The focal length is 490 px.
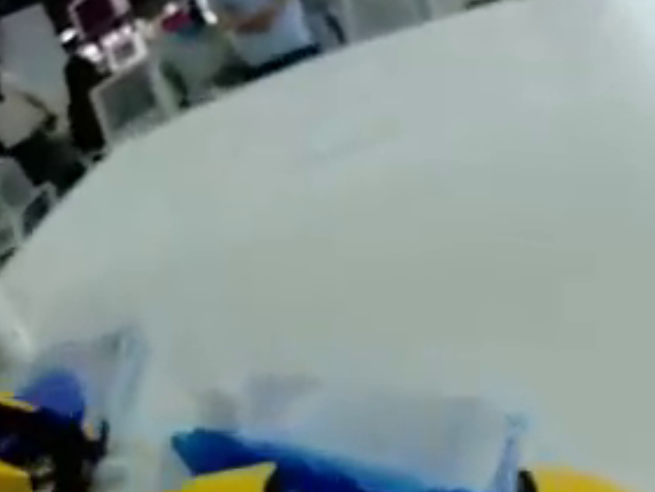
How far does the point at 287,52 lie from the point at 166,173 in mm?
1904

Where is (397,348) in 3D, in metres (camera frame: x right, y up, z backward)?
(0.034, -0.051, -0.240)

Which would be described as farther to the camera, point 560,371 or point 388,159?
point 388,159

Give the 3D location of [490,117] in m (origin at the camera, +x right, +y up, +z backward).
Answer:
(0.147, 0.118, -0.422)

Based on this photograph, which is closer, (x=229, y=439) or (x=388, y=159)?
(x=229, y=439)

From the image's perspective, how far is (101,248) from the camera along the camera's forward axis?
1.854ft

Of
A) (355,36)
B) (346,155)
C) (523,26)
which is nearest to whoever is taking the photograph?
(346,155)

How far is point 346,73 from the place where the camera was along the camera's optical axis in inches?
30.78

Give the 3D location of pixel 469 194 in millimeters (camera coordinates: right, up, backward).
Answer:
(98, 36, -329)

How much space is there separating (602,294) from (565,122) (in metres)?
0.210

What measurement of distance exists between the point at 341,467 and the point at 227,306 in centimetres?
19.8

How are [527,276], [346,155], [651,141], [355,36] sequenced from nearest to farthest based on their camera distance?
[527,276]
[651,141]
[346,155]
[355,36]

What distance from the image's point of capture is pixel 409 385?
21.7cm

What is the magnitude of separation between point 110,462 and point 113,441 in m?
0.017

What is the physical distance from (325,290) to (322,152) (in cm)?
23.8

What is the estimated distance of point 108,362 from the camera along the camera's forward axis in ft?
1.035

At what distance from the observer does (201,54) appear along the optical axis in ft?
10.874

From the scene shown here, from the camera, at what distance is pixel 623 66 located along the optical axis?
41.7 cm

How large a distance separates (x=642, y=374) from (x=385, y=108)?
443mm

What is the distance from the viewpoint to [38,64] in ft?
14.999

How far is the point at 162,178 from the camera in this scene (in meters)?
0.701

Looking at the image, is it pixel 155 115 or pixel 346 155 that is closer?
pixel 346 155

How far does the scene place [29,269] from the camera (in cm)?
65.8
